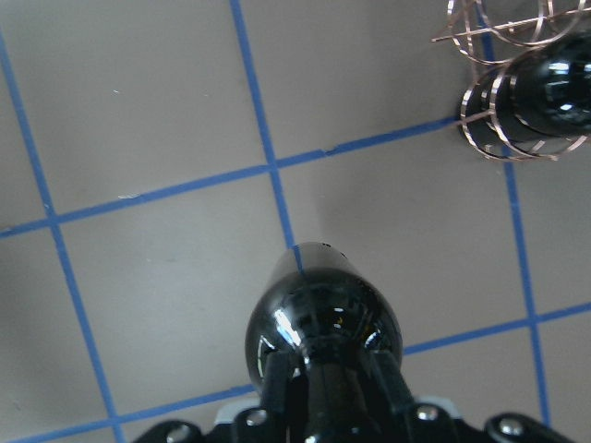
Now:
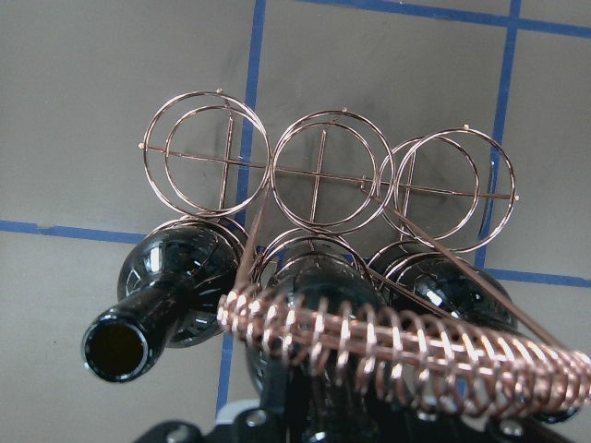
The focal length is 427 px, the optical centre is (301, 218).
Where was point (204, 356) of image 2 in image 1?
[494, 216]
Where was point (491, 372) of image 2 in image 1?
out of view
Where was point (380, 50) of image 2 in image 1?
out of view
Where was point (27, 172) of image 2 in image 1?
[298, 106]
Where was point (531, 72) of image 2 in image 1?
out of view
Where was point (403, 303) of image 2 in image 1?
out of view
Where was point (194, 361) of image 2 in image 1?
[487, 224]
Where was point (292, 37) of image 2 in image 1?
out of view
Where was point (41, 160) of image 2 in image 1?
[307, 91]
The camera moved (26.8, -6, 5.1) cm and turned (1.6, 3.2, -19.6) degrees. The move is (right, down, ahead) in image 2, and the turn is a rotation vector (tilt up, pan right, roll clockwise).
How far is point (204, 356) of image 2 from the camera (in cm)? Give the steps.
Match in image 1: (494, 216)
Lens distortion: small
Without the rotation = (494, 216) rotated by (-1.6, -3.2, 19.6) degrees = (455, 287)
Parallax in x = 455 - 204 = 251 px
Pixels from centre = 455 - 301 = 154 px
Depth = (focal length * move right - pixels from centre * move ahead) / parallax = (427 * 26.8 - 154 * 5.1) / 251 = (11443.6 - 785.4) / 251 = 10658.2 / 251 = 42.5 cm
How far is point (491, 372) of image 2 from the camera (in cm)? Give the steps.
Match in image 1: out of view, so can't triangulate
Depth by eye ≈ 9.2 cm
